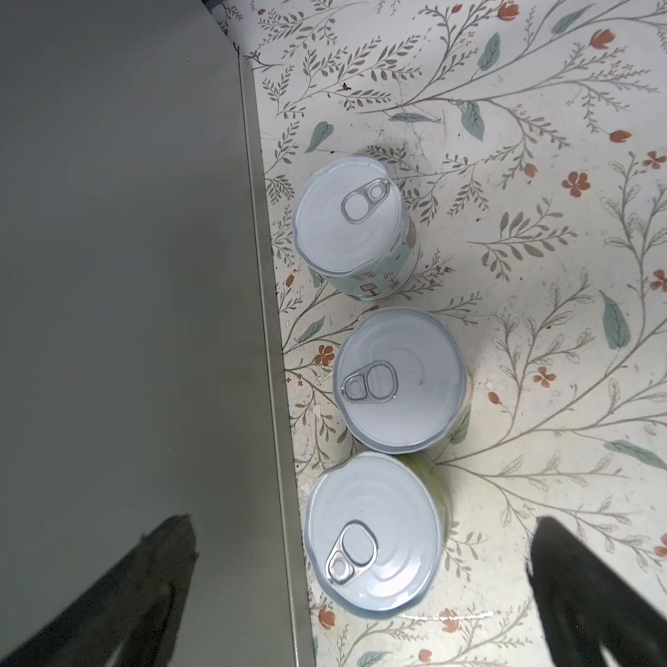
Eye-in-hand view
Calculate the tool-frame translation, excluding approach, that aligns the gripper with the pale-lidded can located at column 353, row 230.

You'd move 0.2 cm to the left and 3.2 cm up.

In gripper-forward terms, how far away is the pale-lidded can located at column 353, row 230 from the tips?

17.3 cm ahead.

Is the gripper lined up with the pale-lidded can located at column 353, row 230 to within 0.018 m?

No

